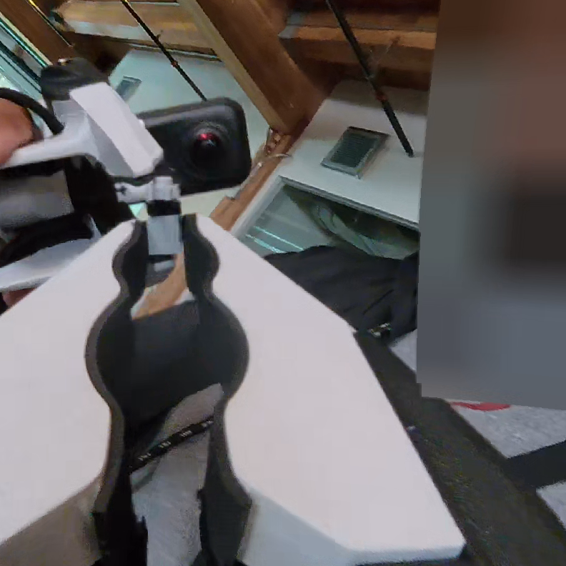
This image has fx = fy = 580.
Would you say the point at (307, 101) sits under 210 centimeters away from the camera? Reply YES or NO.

NO.

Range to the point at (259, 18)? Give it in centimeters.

Somewhere near 438.1 centimeters.

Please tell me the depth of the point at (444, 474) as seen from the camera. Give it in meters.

Maybe 0.078 meters.

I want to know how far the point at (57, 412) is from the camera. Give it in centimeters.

The point at (57, 412) sits about 7.6 centimeters away.

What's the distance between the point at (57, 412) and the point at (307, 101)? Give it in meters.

Roughly 5.211 meters.

